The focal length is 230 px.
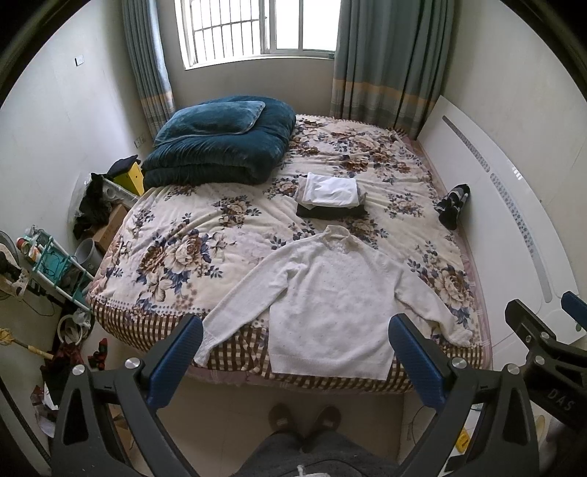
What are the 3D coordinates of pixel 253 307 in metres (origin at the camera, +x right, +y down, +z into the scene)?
(-0.136, 0.192, 0.699)

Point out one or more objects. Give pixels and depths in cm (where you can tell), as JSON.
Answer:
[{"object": "white board", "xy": [514, 220]}, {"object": "bed", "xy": [176, 257], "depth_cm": 82.5}]

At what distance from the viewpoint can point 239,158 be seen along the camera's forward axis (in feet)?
3.082

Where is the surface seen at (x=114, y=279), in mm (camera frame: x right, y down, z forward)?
(-819, 140, 762)

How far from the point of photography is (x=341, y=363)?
58.3 cm

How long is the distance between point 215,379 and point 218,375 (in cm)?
3.0

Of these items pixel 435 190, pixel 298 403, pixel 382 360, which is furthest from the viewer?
pixel 435 190

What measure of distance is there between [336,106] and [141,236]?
1.663 meters

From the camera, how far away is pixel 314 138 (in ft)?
4.330

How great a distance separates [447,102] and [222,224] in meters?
1.730

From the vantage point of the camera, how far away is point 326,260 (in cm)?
81.0

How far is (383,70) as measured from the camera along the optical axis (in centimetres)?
120.9

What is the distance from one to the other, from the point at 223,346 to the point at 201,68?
2111 mm

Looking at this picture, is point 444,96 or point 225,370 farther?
point 444,96

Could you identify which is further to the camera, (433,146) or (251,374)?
(433,146)

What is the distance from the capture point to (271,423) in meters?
0.771

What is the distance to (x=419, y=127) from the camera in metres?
1.506

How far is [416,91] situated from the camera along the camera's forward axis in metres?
1.282
